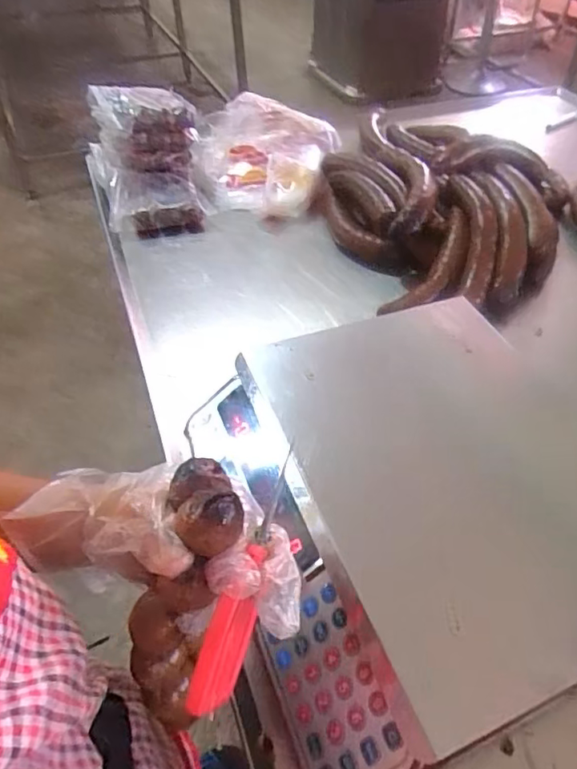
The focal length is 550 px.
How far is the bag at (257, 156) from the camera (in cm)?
93.1
